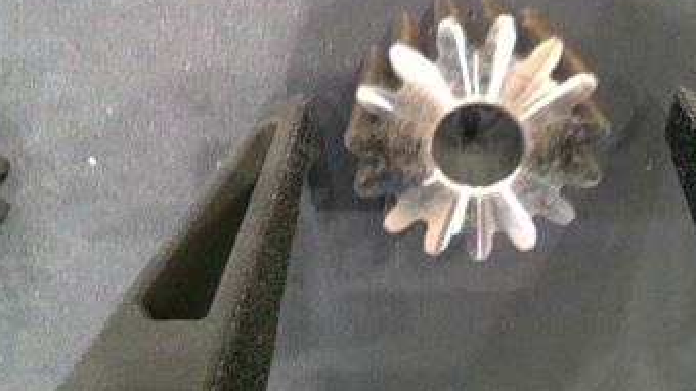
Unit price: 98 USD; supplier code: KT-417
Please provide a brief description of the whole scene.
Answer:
A shiny metal gear with a round central hole rests on a plain grey surface in the upper right part of the view. A dark gripper finger with a tapered cut-out extends up from the lower left, and part of another dark finger is visible at the right edge.
How far is the surface at (x=95, y=215) from where the picture was taken? Answer in a sentence.
Answer:
It's 14.7 cm away.
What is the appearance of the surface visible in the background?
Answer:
It is a plain, grey surface.
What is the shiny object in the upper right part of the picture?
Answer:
A metal gear
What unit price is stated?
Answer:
98 USD
